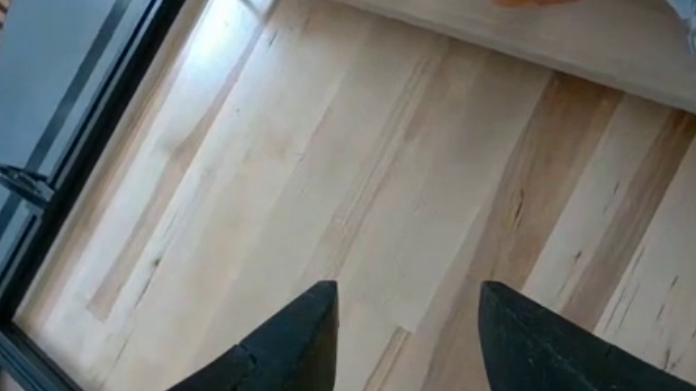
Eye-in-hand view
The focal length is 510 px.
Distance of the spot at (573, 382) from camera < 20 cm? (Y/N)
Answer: Y
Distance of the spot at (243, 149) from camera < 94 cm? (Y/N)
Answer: Y
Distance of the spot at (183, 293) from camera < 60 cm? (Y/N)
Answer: Y
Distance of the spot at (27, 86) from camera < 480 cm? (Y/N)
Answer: Y
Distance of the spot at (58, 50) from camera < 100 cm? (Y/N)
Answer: N
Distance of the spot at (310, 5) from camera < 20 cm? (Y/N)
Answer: N
